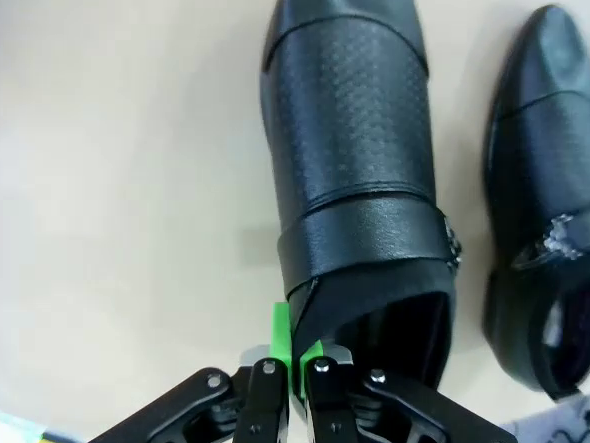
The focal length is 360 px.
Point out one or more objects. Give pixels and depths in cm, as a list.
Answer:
- held shoe [356, 155]: 12.0 cm

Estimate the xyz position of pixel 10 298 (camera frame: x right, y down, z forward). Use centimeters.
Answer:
(-26.1, 7.1, 25.6)

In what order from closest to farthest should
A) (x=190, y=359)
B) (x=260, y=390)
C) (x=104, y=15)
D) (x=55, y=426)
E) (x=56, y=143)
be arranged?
(x=260, y=390)
(x=104, y=15)
(x=56, y=143)
(x=190, y=359)
(x=55, y=426)

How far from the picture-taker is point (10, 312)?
26.0 cm

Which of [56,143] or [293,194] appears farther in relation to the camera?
[56,143]

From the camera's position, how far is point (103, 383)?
0.282 metres

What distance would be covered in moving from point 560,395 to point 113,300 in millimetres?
338

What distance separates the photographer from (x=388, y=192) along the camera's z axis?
0.385ft

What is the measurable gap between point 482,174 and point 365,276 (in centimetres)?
17.1

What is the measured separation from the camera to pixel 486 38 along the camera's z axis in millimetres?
202

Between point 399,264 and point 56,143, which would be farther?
point 56,143

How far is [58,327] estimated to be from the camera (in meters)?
0.264

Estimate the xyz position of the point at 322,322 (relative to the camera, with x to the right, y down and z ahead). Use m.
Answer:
(0.009, 0.032, 0.113)

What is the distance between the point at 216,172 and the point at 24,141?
0.157m

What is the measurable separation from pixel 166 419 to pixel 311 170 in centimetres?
9.2

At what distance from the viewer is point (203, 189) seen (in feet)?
0.761

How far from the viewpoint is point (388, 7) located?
129 millimetres

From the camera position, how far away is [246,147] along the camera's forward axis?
224mm
